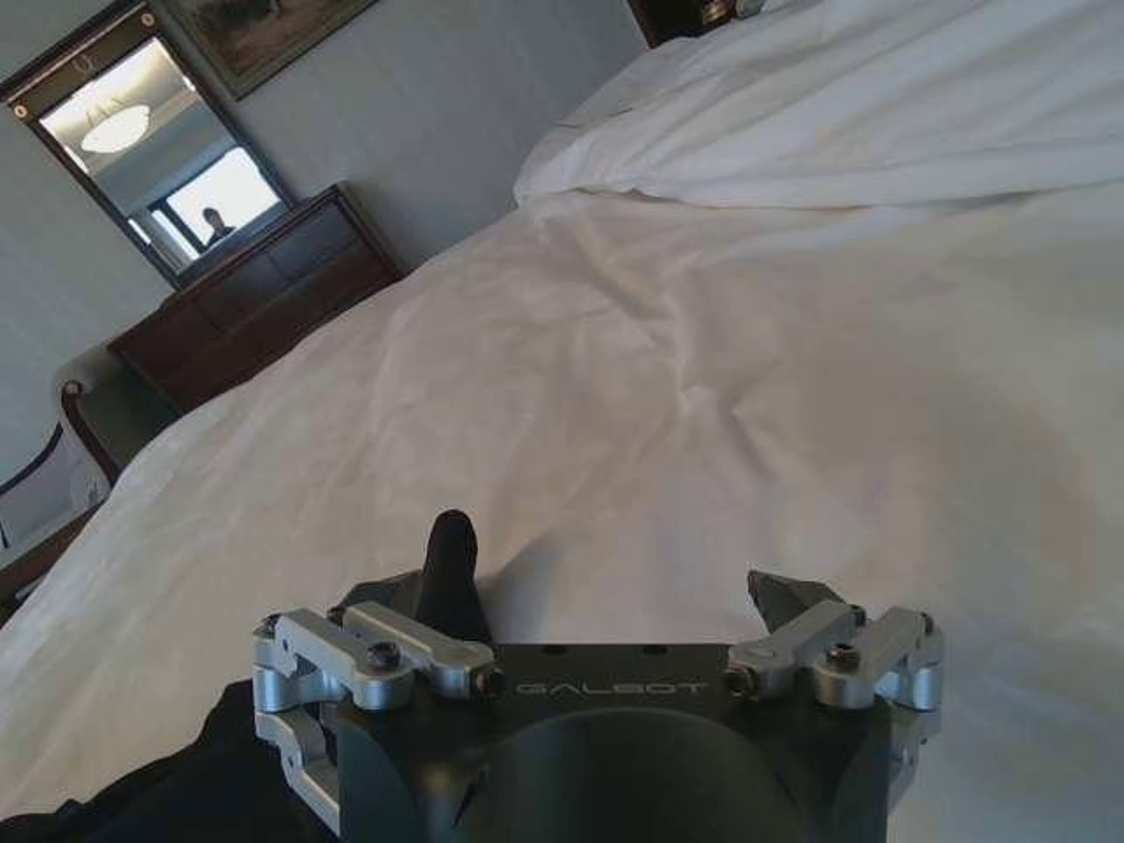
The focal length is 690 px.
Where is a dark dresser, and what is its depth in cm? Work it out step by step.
Position in the image: (318, 262)
Edges: (145, 376), (369, 228)
Size in pixels = √((369 - 145)² + (376 - 228)²) = 268 px
True size ≈ 113.6 cm
Depth = focal length × true size / size in pixels = 690 × 113.6 / 268 = 292.5 cm
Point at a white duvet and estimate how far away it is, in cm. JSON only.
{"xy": [664, 396], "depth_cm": 43.7}
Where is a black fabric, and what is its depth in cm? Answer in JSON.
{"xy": [220, 791], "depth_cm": 32.2}
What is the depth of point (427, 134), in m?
3.204
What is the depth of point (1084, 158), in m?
0.313
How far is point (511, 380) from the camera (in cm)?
58.0
